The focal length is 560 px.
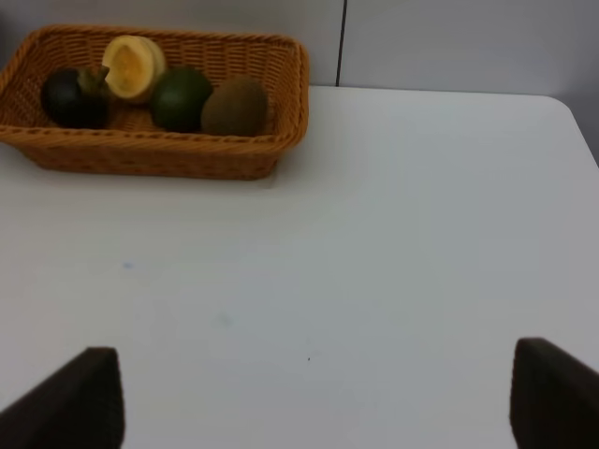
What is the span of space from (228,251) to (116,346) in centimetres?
12.1

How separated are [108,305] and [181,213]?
0.111 m

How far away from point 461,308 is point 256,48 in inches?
13.69

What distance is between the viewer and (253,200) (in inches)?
20.94

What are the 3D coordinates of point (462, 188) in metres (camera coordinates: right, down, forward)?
(0.158, -0.039, 0.550)

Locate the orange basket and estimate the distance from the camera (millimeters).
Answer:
(169, 154), 506 millimeters

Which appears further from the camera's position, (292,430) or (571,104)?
(571,104)

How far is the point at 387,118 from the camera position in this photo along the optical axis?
0.624 metres

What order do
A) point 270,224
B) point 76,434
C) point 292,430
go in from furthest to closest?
point 270,224 > point 292,430 > point 76,434

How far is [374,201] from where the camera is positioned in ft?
1.755

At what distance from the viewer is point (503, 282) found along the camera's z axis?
47.3 cm

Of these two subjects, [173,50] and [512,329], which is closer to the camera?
[512,329]

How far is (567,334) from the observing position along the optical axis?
0.441m

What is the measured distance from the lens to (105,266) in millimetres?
474

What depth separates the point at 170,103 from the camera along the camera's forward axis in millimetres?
546

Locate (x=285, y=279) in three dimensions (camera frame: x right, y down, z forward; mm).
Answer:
(-12, 42, 470)

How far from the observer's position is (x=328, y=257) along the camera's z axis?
487mm

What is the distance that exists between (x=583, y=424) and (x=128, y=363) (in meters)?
0.366
